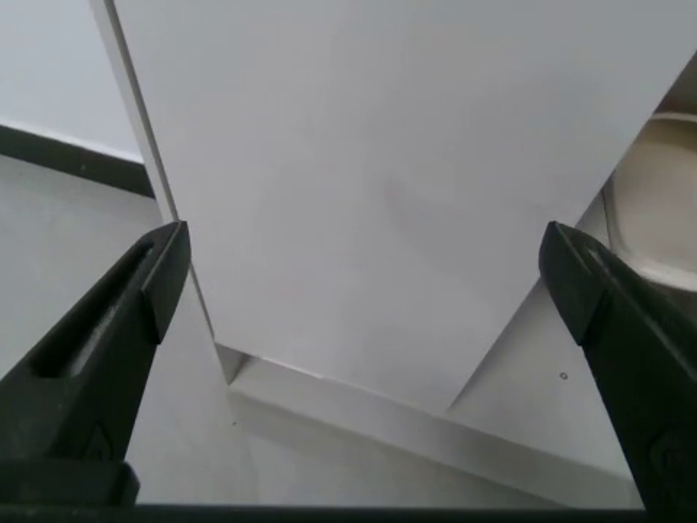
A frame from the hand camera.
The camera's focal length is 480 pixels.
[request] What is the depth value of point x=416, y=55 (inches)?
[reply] It's about 9 in away.
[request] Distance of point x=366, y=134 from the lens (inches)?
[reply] Roughly 10 in.
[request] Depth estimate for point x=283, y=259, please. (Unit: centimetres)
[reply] Looks like 37 cm.
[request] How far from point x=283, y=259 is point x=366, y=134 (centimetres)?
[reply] Around 14 cm.
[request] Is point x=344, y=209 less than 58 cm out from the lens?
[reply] Yes.
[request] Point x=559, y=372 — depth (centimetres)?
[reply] Roughly 54 cm.
